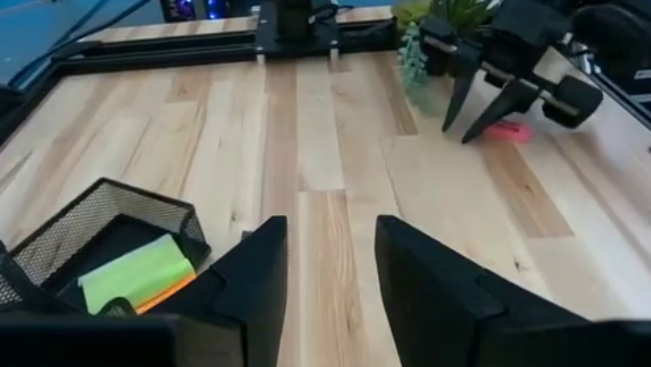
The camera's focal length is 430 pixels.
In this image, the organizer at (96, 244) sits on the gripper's left.
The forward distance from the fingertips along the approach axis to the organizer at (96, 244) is 224 millimeters.
